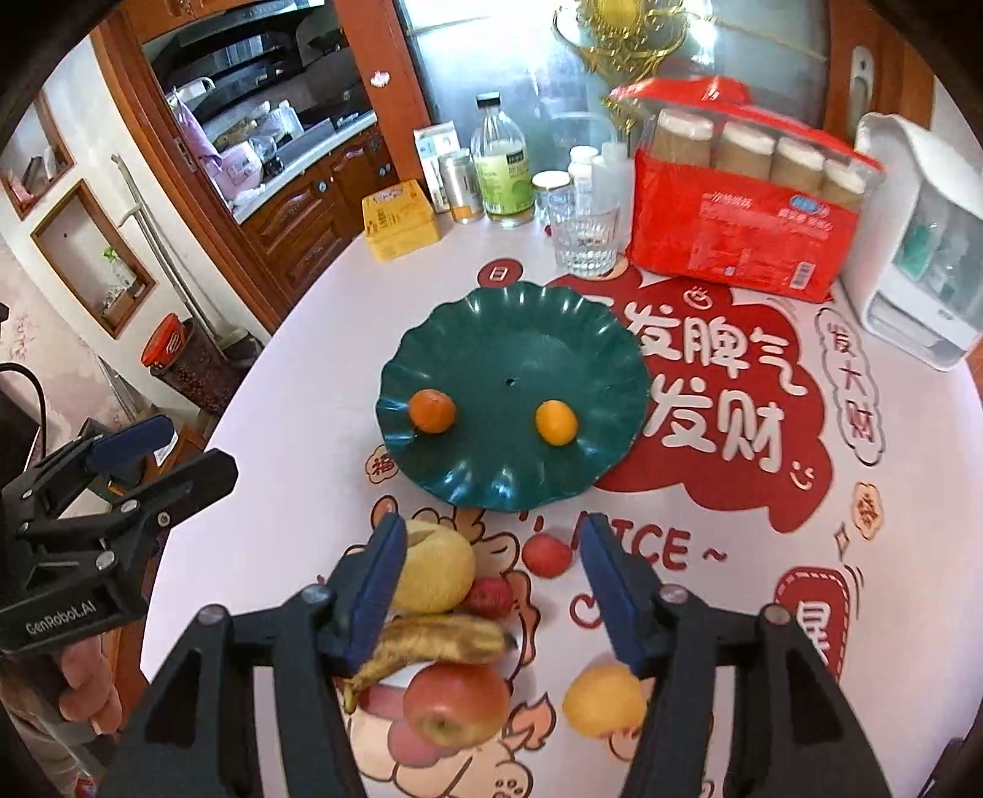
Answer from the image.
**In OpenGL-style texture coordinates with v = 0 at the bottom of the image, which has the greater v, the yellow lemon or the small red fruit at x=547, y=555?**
The small red fruit.

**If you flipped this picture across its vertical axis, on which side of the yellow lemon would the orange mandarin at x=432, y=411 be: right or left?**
Right.

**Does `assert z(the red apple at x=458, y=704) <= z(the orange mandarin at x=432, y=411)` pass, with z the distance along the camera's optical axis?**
Yes.

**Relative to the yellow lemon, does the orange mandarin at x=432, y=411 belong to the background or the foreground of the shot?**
The background.

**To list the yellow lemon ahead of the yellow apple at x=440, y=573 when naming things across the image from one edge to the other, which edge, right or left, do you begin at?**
Right.

